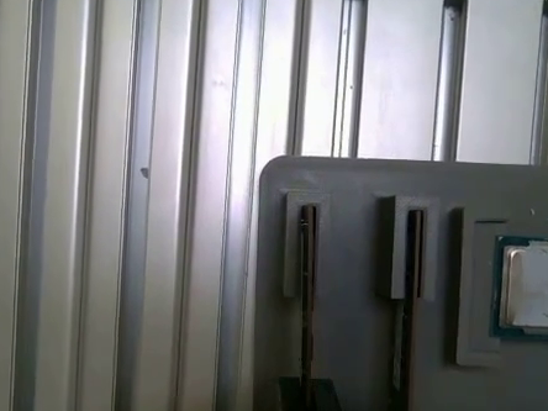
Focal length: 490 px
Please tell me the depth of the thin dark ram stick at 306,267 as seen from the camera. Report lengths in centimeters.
around 17.3 centimeters
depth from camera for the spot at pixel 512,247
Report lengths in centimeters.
around 17.6 centimeters
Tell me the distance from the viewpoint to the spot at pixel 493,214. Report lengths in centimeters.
around 17.8 centimeters
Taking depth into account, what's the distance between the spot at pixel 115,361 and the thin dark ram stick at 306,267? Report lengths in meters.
around 0.085 meters
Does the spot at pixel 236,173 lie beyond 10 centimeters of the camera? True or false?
true
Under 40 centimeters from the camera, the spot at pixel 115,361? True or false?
true
